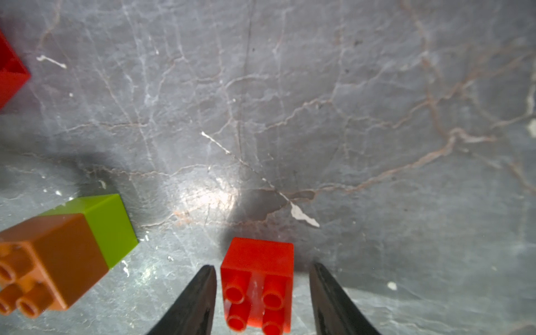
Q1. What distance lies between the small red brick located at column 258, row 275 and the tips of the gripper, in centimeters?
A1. 1.5 cm

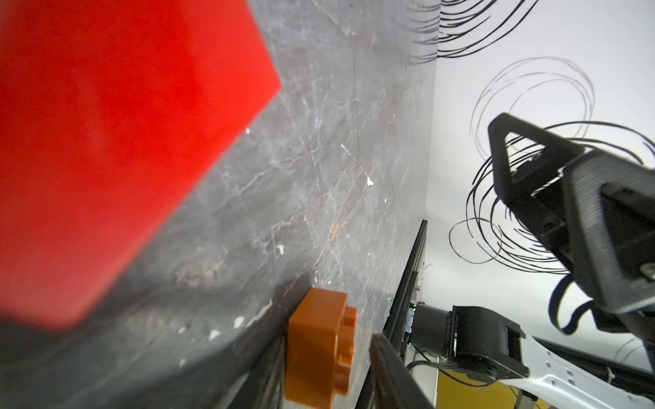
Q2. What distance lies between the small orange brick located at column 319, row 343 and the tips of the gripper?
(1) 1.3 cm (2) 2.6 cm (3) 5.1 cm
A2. (1) 1.3 cm

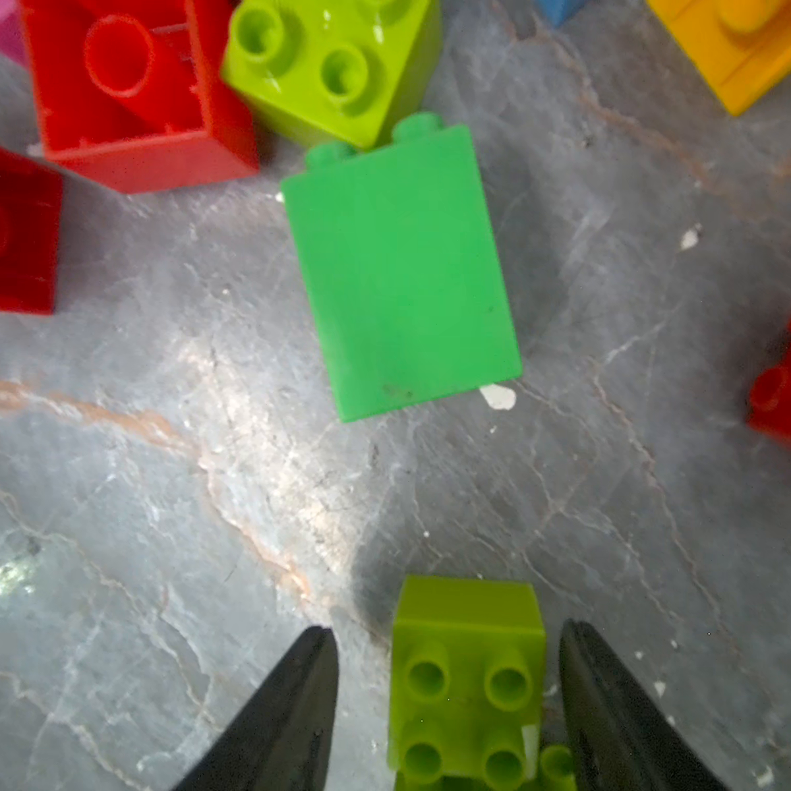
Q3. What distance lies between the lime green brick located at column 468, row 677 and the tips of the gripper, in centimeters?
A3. 0.7 cm

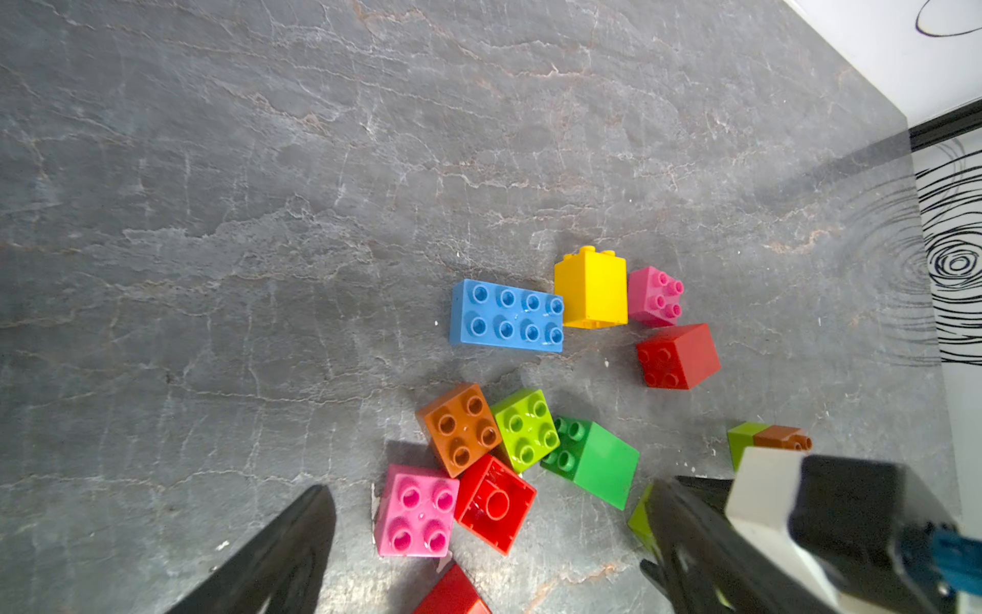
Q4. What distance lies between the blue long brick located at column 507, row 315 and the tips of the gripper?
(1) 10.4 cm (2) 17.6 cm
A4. (1) 10.4 cm

